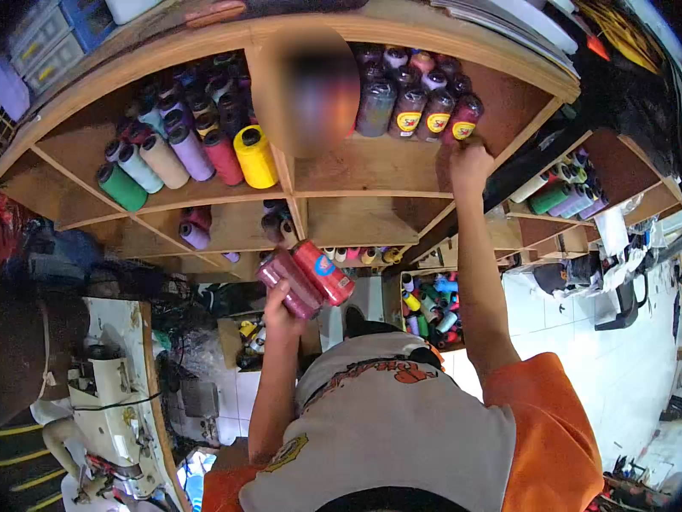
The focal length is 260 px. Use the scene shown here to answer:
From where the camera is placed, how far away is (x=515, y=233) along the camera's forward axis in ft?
2.624

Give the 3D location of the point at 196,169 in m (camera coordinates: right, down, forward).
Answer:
(-0.239, -0.145, 0.369)

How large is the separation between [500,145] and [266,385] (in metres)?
0.524

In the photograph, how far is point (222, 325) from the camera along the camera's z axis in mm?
994

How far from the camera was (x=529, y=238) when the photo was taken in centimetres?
99.4

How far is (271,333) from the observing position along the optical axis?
0.365m

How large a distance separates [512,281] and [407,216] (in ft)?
3.747

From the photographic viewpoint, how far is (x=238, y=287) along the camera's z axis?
4.762ft

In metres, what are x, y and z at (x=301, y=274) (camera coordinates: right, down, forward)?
(-0.057, 0.027, 0.379)

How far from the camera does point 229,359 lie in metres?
0.977

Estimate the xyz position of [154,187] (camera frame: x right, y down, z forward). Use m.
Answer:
(-0.330, -0.124, 0.365)

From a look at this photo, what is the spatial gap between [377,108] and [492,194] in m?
0.279

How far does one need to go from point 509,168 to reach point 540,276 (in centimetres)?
155.5

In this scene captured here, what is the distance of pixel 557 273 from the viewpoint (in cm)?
147.3

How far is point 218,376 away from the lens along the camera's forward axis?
1.079 metres

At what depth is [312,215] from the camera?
0.772m

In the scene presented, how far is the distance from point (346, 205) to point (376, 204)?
3.35 inches

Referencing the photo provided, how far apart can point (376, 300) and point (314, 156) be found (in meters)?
1.063
